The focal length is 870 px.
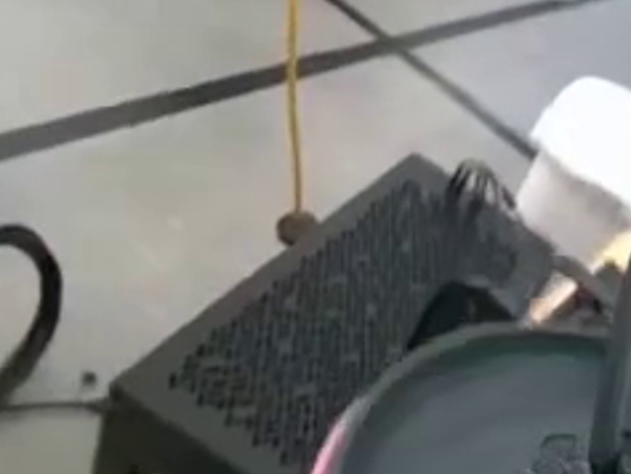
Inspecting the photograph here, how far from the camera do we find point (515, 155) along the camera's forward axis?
7.240 feet

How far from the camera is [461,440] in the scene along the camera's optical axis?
8.48 inches

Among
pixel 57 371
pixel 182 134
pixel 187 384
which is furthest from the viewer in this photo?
pixel 182 134

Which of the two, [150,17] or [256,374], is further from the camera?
[150,17]

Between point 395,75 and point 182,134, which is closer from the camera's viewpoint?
point 182,134

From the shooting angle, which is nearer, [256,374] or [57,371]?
[256,374]

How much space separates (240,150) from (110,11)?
488 mm

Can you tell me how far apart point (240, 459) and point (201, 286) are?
90.8 centimetres

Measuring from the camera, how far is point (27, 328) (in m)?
1.44

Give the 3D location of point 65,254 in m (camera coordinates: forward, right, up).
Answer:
(1.579, -0.404, -0.035)

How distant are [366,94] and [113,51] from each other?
22.51 inches

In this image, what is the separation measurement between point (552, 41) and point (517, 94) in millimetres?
428

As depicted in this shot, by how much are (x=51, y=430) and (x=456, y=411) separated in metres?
1.20

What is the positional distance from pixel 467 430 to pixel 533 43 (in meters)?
2.62

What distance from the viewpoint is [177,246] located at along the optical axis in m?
1.66

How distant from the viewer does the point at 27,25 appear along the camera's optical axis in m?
2.02

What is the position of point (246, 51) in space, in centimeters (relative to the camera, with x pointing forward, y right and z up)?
(218.3, -14.6, 43.0)

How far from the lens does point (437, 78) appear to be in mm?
2352

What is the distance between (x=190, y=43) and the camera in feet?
7.03

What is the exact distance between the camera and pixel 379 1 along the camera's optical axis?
2558mm

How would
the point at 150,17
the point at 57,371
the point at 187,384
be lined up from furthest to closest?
the point at 150,17
the point at 57,371
the point at 187,384

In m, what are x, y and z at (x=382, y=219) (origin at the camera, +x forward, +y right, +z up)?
(0.973, 0.076, 0.019)

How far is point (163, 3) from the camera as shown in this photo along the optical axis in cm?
222.5
